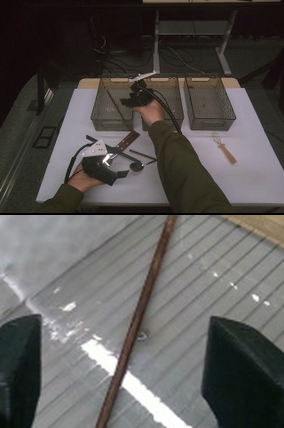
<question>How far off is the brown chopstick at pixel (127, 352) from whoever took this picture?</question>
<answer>0.224 meters</answer>
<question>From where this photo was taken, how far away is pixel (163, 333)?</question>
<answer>0.236 meters</answer>
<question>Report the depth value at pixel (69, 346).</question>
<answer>0.233 meters</answer>
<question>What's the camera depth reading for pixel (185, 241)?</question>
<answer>0.279 meters</answer>
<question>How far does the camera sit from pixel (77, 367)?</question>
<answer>0.224 meters</answer>
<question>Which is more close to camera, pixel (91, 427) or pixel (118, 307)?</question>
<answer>pixel (91, 427)</answer>
